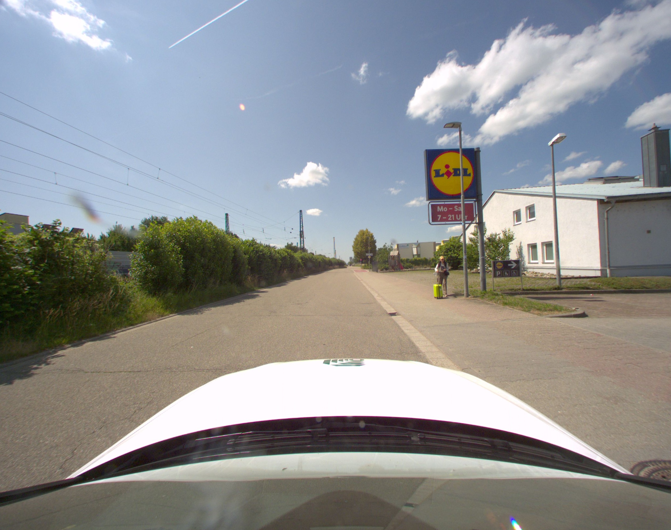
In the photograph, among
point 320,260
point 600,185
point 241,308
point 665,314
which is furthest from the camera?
point 320,260

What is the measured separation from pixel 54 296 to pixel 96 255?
1655mm

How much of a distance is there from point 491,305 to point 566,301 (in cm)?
290

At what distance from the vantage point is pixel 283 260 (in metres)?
26.7

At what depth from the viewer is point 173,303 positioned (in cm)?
839

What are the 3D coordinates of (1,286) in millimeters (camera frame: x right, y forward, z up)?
(-6018, 4461, -405)

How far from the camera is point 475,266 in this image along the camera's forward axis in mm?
21601

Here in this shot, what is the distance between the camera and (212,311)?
8.28 metres

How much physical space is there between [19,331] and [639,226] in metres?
22.7

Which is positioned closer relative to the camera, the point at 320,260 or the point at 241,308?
the point at 241,308

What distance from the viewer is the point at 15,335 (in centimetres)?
474

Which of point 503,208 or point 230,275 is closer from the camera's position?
point 230,275

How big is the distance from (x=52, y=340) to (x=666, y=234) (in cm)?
2279

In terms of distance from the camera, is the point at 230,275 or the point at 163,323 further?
the point at 230,275

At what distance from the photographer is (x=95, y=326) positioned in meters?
5.73

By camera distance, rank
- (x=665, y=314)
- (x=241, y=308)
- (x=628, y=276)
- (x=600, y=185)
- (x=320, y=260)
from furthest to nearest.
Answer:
1. (x=320, y=260)
2. (x=600, y=185)
3. (x=628, y=276)
4. (x=241, y=308)
5. (x=665, y=314)

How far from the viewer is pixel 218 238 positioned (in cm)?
1284

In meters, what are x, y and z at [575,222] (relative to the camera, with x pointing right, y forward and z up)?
(13.15, 14.07, 2.28)

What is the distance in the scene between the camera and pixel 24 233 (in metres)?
5.89

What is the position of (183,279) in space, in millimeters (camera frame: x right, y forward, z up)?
(-6329, 10138, -653)

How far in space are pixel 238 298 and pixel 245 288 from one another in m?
3.49

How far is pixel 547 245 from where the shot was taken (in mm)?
18640

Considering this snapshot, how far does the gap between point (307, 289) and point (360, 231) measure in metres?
61.2
